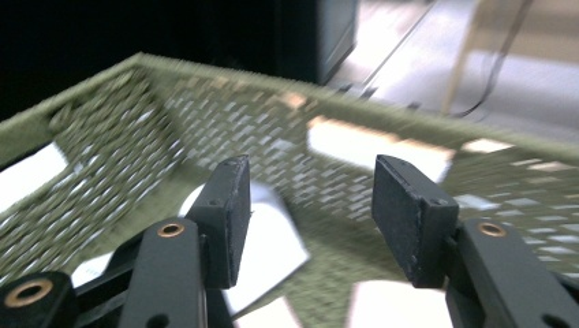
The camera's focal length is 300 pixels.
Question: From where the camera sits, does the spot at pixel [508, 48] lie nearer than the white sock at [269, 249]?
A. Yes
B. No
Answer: B.

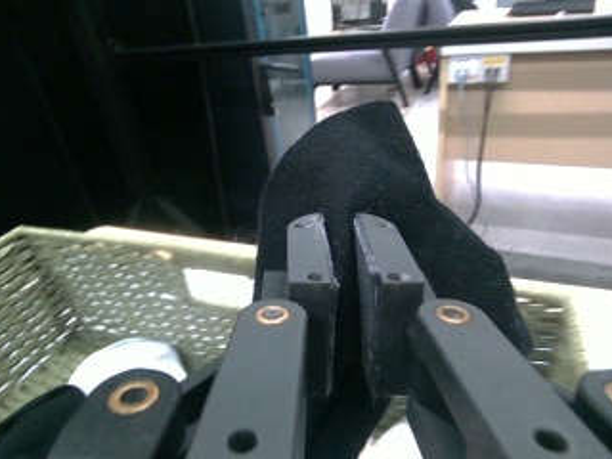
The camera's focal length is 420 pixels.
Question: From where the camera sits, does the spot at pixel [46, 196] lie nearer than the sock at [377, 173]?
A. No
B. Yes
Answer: A.

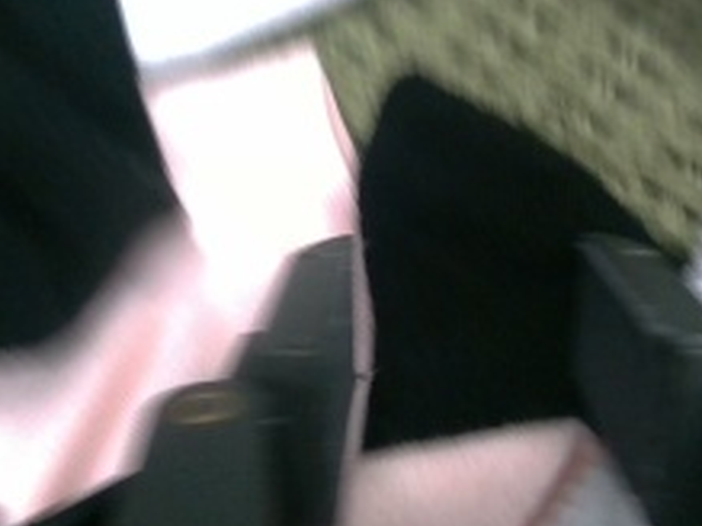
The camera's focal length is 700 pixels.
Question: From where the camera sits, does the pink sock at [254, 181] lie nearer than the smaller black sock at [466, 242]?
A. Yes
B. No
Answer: B.

